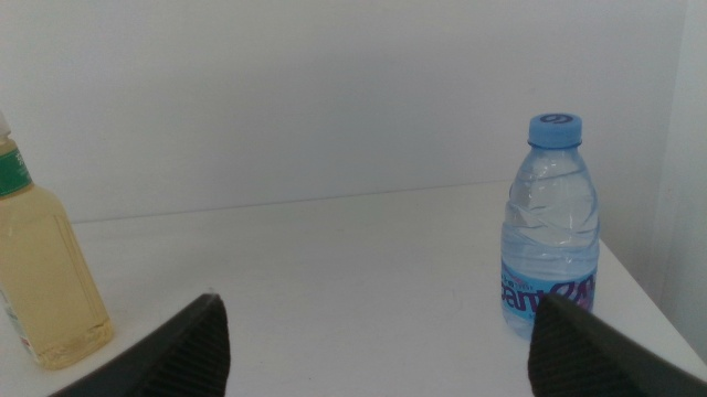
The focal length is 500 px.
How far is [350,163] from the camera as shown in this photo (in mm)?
632

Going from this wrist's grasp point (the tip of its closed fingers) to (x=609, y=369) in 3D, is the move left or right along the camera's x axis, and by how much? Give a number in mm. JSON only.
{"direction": "right", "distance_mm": 37}

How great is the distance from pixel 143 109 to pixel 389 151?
30.4 cm

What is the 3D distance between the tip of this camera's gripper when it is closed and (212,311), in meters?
0.039

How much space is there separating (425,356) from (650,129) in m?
0.440

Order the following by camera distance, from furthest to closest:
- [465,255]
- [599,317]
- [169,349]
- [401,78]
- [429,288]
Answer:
1. [401,78]
2. [465,255]
3. [429,288]
4. [599,317]
5. [169,349]

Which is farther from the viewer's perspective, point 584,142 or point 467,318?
point 584,142

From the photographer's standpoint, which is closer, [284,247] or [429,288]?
[429,288]

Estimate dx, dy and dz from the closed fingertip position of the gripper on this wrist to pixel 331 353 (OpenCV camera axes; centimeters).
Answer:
(-1.8, 8.6, 26.8)

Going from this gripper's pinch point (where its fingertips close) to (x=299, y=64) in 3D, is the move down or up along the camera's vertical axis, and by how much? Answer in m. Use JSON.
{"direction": "up", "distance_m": 0.191}

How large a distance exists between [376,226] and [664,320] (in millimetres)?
287

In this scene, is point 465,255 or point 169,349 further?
point 465,255

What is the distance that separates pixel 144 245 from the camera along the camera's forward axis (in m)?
0.595

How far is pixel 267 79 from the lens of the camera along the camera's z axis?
587 mm

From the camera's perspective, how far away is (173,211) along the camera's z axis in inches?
26.15

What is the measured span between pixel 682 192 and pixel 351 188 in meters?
0.396

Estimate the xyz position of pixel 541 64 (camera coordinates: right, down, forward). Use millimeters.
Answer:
(226, -158, 578)

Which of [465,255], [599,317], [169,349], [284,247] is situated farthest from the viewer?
[284,247]

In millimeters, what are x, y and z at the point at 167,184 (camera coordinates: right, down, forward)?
(-232, -21, 648)

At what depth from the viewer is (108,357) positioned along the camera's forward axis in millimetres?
420

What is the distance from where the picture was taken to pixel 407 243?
0.530 m

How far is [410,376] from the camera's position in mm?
356

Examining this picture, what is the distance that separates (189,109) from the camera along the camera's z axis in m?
0.604

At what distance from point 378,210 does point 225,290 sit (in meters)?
0.213

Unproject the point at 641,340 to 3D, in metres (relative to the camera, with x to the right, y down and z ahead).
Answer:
(0.215, 0.101, 0.365)

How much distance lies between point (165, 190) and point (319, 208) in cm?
20.5

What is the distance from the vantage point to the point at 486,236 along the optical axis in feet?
1.718
